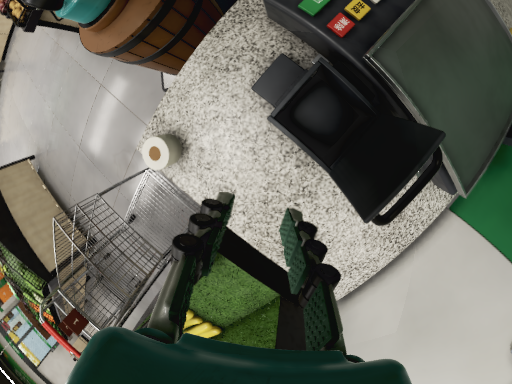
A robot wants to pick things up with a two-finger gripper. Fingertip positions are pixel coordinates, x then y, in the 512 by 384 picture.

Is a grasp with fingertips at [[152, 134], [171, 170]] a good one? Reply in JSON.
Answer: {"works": true}

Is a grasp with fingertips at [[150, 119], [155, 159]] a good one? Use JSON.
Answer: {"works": false, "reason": "finger_hits_object"}

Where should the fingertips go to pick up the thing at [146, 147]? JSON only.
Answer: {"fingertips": [[158, 130], [170, 171]]}

